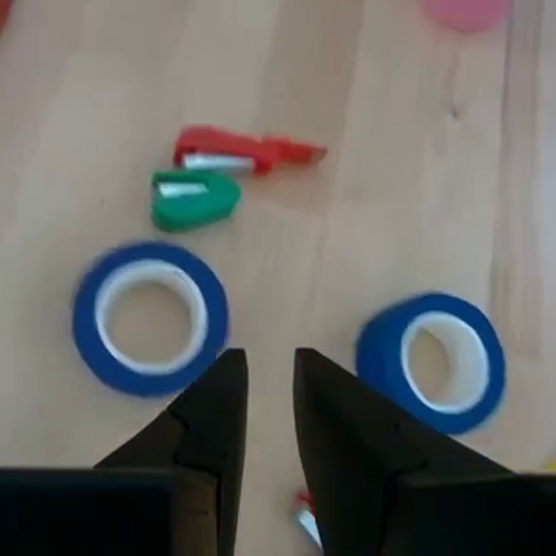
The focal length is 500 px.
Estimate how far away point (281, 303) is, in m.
0.238
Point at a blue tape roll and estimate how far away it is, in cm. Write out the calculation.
Location: (437, 314)
Edges: (378, 315), (500, 400)
Size in pixels = √((500 − 378)² + (400 − 315)²) = 149 px
Physical size ≈ 6.6 cm
Distance = focal length × physical size ÷ size in pixels = 500 × 6.6 ÷ 149 = 22.1 cm
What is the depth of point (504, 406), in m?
0.253
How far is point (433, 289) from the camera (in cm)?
25.9
